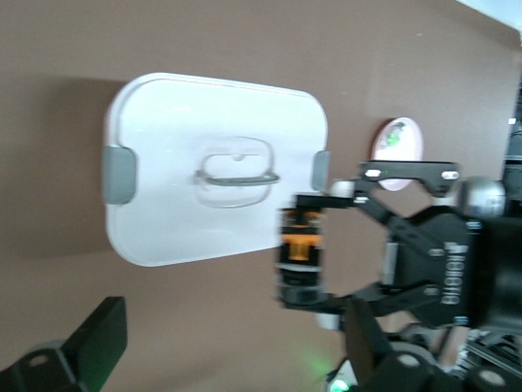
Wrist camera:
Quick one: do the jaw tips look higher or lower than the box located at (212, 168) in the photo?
Lower

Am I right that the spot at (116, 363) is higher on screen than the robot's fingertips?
No

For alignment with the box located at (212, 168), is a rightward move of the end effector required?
No

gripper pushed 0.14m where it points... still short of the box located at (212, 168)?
Yes

